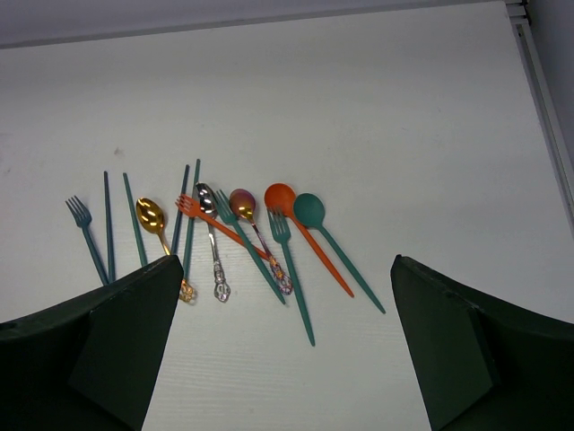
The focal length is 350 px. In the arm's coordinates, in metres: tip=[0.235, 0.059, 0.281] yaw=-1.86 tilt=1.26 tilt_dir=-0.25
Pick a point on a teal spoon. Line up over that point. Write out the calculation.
Teal spoon: at (308, 206)
Spot straight below the gripper: (320, 327)
Error right in the picture ~ -0.009 m
Error up in the picture ~ 0.149 m
Picture right, in the arm's axes = (cos(yaw), sin(yaw)) = (cos(-1.86), sin(-1.86)) = (-0.285, -0.958)
Picture up, in the arm's axes = (-sin(yaw), cos(yaw)) = (0.958, -0.285)
Move = error right * picture right + error up * picture up = -0.009 * (-0.285, -0.958) + 0.149 * (0.958, -0.285) = (0.145, -0.034) m
Goal = tip + move = (0.235, 0.059) + (0.145, -0.034) = (0.380, 0.025) m
Distance to move = sqrt(0.145**2 + (-0.034)**2) = 0.149 m
Already lined up (within 0.02 m)? 0.149 >= 0.02, so no
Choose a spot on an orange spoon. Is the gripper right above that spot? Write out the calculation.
Orange spoon: at (280, 195)
Spot straight below the gripper: (320, 327)
Error right in the picture ~ -0.045 m
Error up in the picture ~ 0.166 m
Picture right, in the arm's axes = (cos(yaw), sin(yaw)) = (cos(-1.86), sin(-1.86)) = (-0.285, -0.958)
Picture up, in the arm's axes = (-sin(yaw), cos(yaw)) = (0.958, -0.285)
Move = error right * picture right + error up * picture up = -0.045 * (-0.285, -0.958) + 0.166 * (0.958, -0.285) = (0.172, -0.004) m
Goal = tip + move = (0.235, 0.059) + (0.172, -0.004) = (0.407, 0.055) m
Distance to move = sqrt(0.172**2 + (-0.004)**2) = 0.172 m
Lined up (within 0.02 m)? 0.172 >= 0.02, so no
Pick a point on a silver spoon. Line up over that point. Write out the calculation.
Silver spoon: at (221, 291)
Spot straight below the gripper: (320, 327)
Error right in the picture ~ -0.121 m
Error up in the picture ~ 0.044 m
Picture right, in the arm's axes = (cos(yaw), sin(yaw)) = (cos(-1.86), sin(-1.86)) = (-0.285, -0.958)
Picture up, in the arm's axes = (-sin(yaw), cos(yaw)) = (0.958, -0.285)
Move = error right * picture right + error up * picture up = -0.121 * (-0.285, -0.958) + 0.044 * (0.958, -0.285) = (0.077, 0.103) m
Goal = tip + move = (0.235, 0.059) + (0.077, 0.103) = (0.312, 0.162) m
Distance to move = sqrt(0.077**2 + 0.103**2) = 0.129 m
Already lined up (within 0.02 m)? 0.129 >= 0.02, so no
